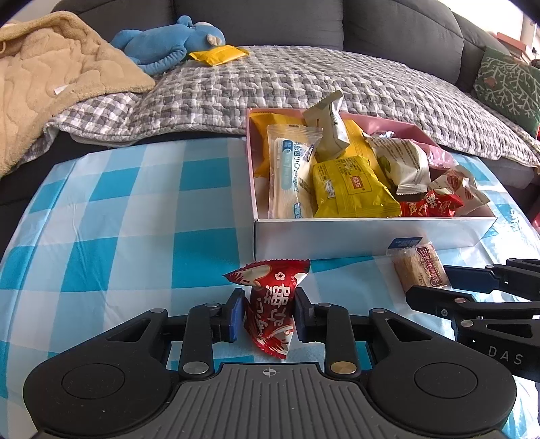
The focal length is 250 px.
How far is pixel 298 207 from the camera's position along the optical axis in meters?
0.190

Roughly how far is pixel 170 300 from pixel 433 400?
0.174 meters

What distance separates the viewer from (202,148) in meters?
0.306

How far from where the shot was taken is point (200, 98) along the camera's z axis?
0.322 meters

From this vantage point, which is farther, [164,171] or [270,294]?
[164,171]

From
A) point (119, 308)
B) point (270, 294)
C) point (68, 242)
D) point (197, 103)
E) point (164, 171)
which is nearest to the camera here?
point (270, 294)

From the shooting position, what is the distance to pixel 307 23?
59.6 cm

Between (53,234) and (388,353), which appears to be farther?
(53,234)

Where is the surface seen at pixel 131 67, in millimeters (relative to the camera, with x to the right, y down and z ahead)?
(-282, -338, 371)

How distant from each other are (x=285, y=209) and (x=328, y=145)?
0.095 metres

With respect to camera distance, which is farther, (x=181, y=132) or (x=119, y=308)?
(x=181, y=132)

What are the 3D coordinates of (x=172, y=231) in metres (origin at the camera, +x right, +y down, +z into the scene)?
(-0.088, -0.002, 0.215)

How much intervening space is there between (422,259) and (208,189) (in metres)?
0.214

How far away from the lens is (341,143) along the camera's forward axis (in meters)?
0.227

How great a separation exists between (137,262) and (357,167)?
0.660ft

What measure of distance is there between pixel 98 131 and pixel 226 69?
0.243 m

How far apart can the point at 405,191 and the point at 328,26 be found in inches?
30.01

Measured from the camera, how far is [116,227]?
21.3 centimetres

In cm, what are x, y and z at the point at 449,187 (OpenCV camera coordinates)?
(17.7, -4.6, 20.2)

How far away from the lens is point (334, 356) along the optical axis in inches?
2.58

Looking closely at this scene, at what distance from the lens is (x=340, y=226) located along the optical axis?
0.556 ft

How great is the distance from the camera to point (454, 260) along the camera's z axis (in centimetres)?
20.5

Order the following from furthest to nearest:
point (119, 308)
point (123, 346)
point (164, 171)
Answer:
point (164, 171) → point (119, 308) → point (123, 346)
